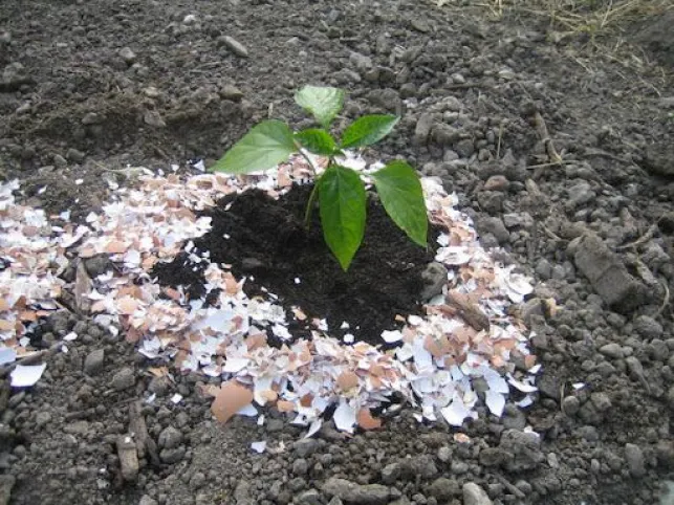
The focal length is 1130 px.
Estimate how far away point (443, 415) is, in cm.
76.9
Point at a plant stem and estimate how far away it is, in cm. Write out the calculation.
Pixel: (312, 191)
Edge pixels: (301, 146), (308, 228)
Size in the image = sqrt((308 - 301)^2 + (228 - 146)^2) = 82 px
Actual size ≈ 6.2 cm
Depth = focal length * actual size / size in the image = 1130 * 6.2 / 82 = 85.4 cm
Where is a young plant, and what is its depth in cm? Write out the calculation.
Pixel: (337, 176)
Edge pixels: (259, 124), (427, 231)
Size in the image = sqrt((427 - 259)^2 + (231 - 124)^2) = 199 px
Actual size ≈ 13.6 cm
Depth = focal length * actual size / size in the image = 1130 * 13.6 / 199 = 77.2 cm
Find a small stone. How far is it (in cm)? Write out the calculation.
Pixel: (608, 275)
Edge pixels: (580, 240), (635, 307)
Size in the image = sqrt((635 - 580)^2 + (307 - 240)^2) = 87 px
Actual size ≈ 6.6 cm
Depth = focal length * actual size / size in the image = 1130 * 6.6 / 87 = 85.7 cm
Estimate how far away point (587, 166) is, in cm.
95.5
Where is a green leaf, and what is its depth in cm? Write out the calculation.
Pixel: (342, 212)
Edge pixels: (339, 166), (346, 269)
Size in the image = sqrt((346 - 339)^2 + (269 - 166)^2) = 103 px
Actual size ≈ 7.0 cm
Depth = focal length * actual size / size in the image = 1130 * 7.0 / 103 = 76.8 cm
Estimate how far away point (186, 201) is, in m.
0.867
